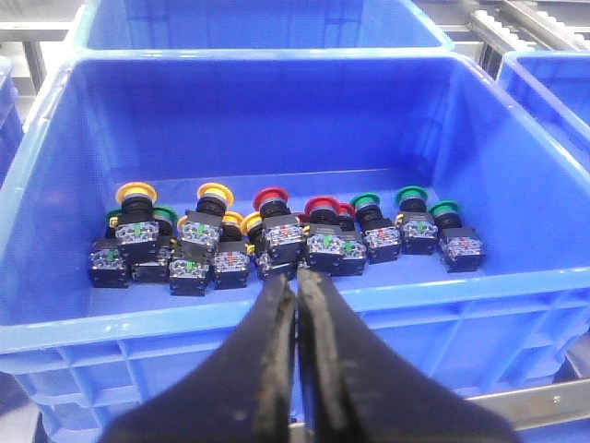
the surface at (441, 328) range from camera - 11.5 inches
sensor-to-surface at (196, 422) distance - 2.1 inches
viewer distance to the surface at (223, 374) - 2.7 inches
